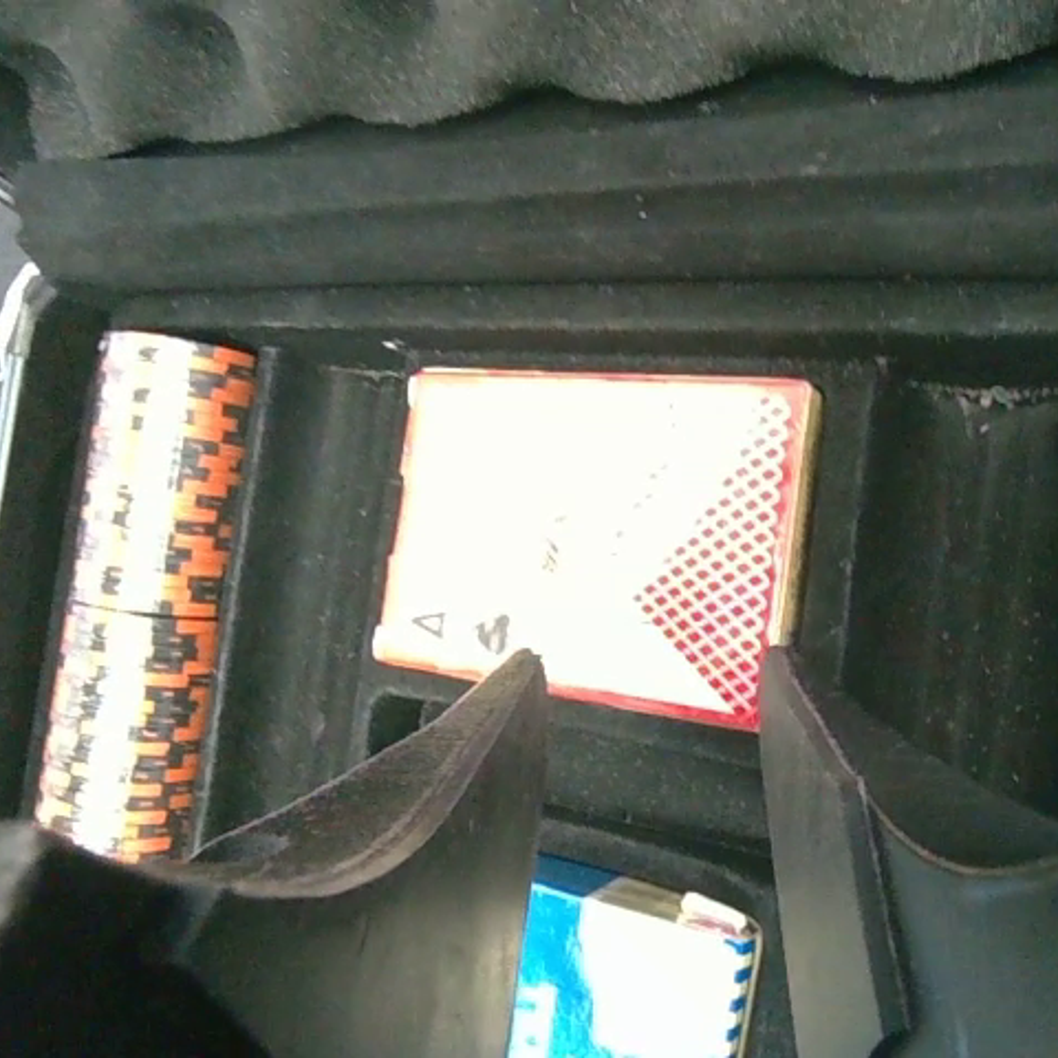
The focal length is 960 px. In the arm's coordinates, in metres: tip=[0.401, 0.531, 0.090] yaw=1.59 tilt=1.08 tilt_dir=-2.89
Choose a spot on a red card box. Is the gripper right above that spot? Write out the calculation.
Red card box: pixel (611, 532)
Where the gripper would land: (720, 665)
Offset right in the image ≈ -0.021 m
Offset up in the image ≈ 0.026 m
Image right, in the arm's axes = (cos(yaw), sin(yaw)) = (cos(1.59), sin(1.59)) = (-0.019, 1.000)
Image up, in the arm's axes = (-sin(yaw), cos(yaw)) = (-1.000, -0.019)
Move = offset right × image right + offset up × image up = -0.021 × (-0.019, 1.000) + 0.026 × (-1.000, -0.019) = (-0.026, -0.021) m
Goal = tip + move = (0.401, 0.531) + (-0.026, -0.021) = (0.375, 0.510) m
Length of the move = √((-0.026)² + (-0.021)²) = 0.033 m
Lined up (within 0.02 m)? 0.033 ≥ 0.02, so no
